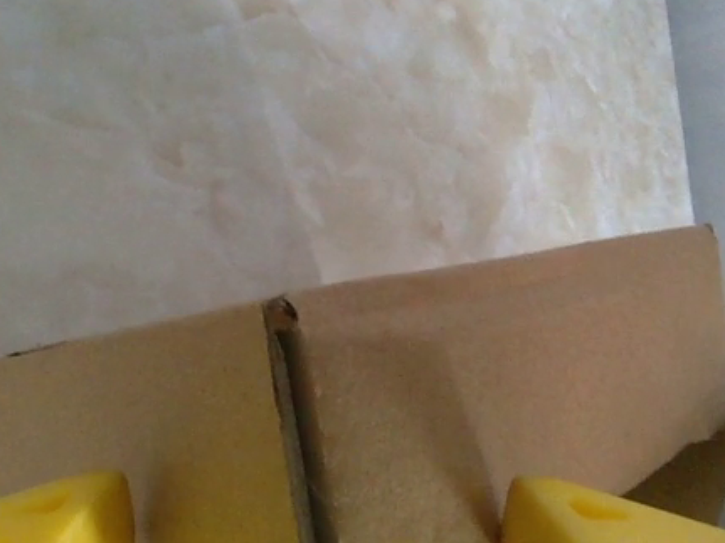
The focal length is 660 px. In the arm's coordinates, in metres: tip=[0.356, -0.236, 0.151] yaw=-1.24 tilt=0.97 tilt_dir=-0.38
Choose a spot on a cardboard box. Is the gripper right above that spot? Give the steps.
Cardboard box: at (322, 444)
Going straight down, the gripper lands at: (319, 507)
Gap right in the image ≈ -0.015 m
Gap up in the image ≈ 0.009 m
Image right, in the arm's axes = (cos(yaw), sin(yaw)) = (cos(-1.24), sin(-1.24)) = (0.325, -0.946)
Image up, in the arm's axes = (-sin(yaw), cos(yaw)) = (0.946, 0.325)
Move = gap right × image right + gap up × image up = -0.015 × (0.325, -0.946) + 0.009 × (0.946, 0.325) = (0.004, 0.017) m
Goal = tip + move = (0.356, -0.236) + (0.004, 0.017) = (0.360, -0.219) m
Distance to move = √(0.004² + 0.017²) = 0.017 m
Lined up (within 0.02 m)? 0.017 < 0.02, so yes
